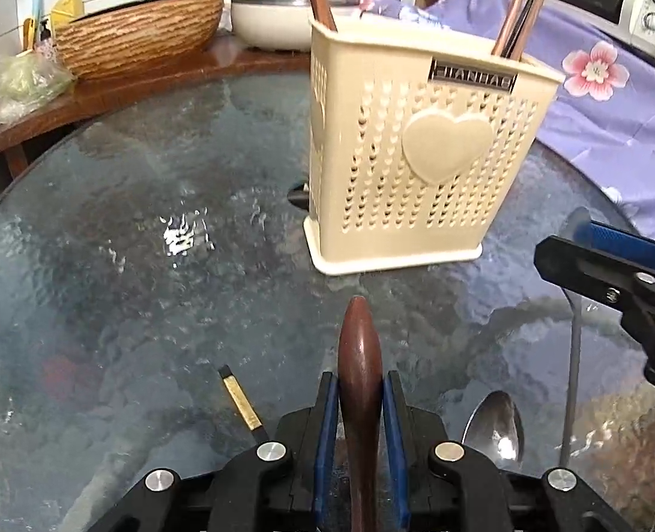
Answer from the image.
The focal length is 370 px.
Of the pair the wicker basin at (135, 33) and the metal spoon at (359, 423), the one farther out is the wicker basin.
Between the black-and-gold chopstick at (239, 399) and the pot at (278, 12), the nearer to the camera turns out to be the black-and-gold chopstick.
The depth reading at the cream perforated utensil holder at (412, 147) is 7.4 in.
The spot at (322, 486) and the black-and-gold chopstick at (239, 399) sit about 5.0 in from each other.
